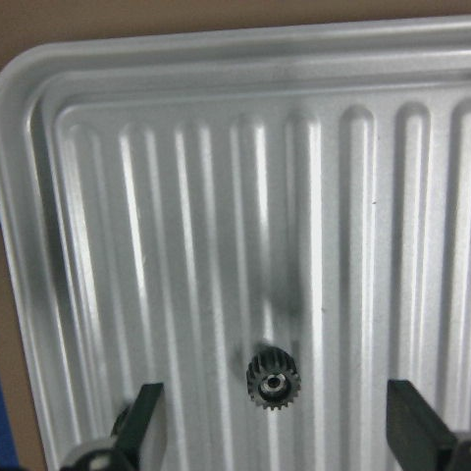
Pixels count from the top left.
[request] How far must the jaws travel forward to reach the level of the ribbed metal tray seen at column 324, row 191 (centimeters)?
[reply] Looks like 2 centimeters.
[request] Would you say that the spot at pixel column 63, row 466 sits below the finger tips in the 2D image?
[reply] Yes.
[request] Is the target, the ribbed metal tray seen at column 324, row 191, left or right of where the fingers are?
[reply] That's right.
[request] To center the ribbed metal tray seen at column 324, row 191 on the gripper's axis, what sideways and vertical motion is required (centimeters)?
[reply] The gripper should go 2 centimeters right and 7 centimeters up.
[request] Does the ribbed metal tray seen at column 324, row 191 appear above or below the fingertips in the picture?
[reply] In the picture, the ribbed metal tray seen at column 324, row 191 is above the fingertips.
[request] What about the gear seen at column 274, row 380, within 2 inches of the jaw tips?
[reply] Yes
